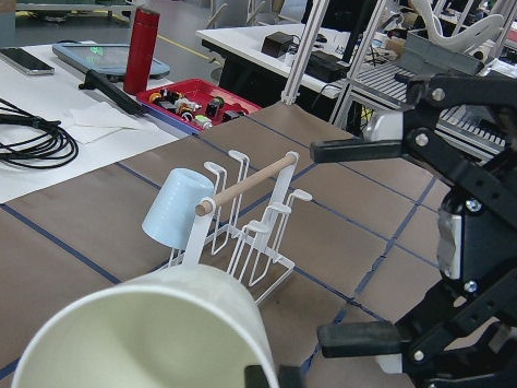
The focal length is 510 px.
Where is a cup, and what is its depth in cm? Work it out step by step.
Pixel: (169, 218)
Edges: (160, 241), (196, 171)
Apparent span = √((196 - 160)² + (241 - 171)²) = 79 px
Real span ≈ 9.6 cm
Depth = focal length × real span / apparent span = 510 × 9.6 / 79 = 62.0 cm
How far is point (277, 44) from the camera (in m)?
2.115
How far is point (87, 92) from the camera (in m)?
1.308
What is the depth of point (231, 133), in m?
1.171
